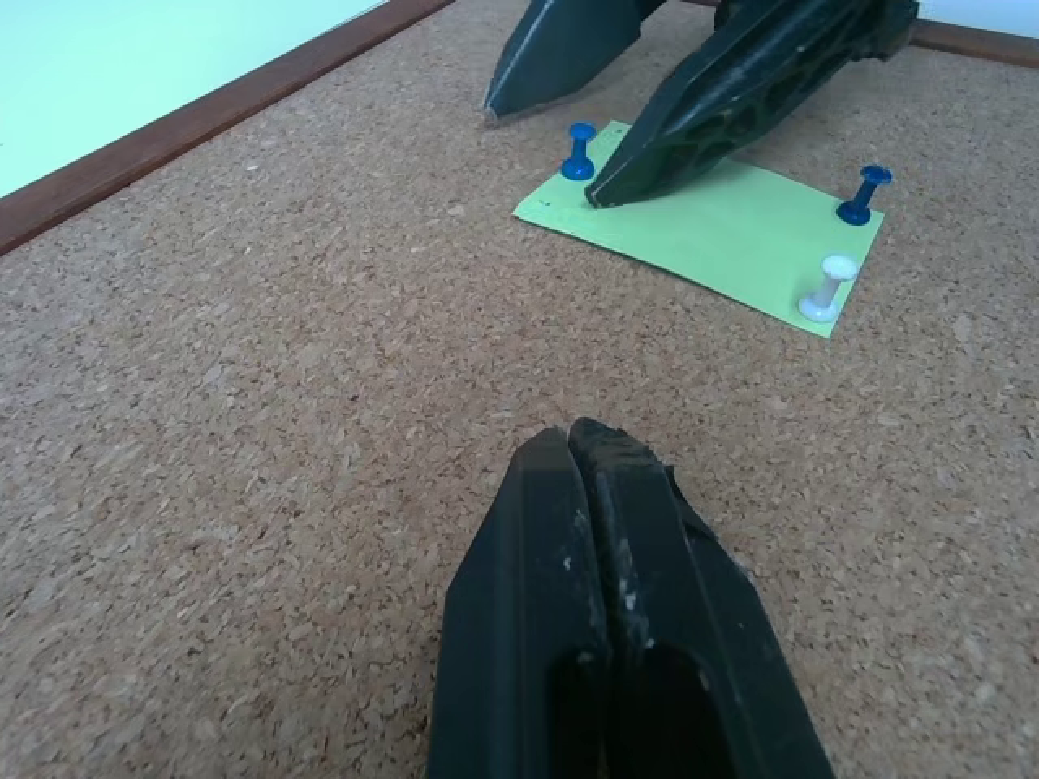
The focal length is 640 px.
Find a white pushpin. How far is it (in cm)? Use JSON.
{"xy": [820, 307], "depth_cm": 12.8}
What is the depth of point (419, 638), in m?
0.09
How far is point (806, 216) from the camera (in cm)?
15.0
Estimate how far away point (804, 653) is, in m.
0.09
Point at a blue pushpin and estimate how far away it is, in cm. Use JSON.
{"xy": [853, 211], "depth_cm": 14.8}
